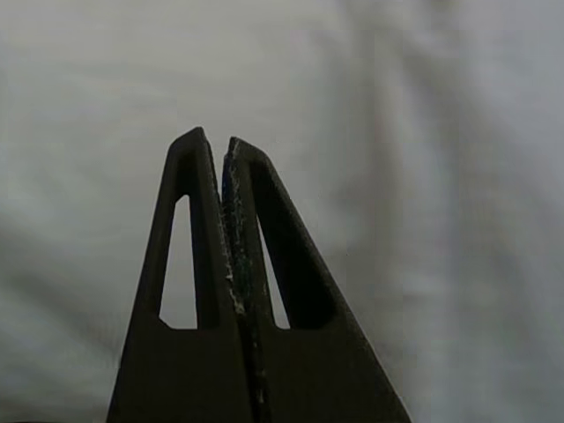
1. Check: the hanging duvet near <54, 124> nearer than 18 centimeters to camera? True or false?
false
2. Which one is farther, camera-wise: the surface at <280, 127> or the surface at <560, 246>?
That's the surface at <280, 127>.
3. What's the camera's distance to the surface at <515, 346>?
I'd estimate 23.4 centimeters.
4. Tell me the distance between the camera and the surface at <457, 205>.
It's 22.9 centimeters away.
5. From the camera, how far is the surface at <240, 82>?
Close to 26.2 centimeters.
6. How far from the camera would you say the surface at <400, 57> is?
Close to 23.4 centimeters.
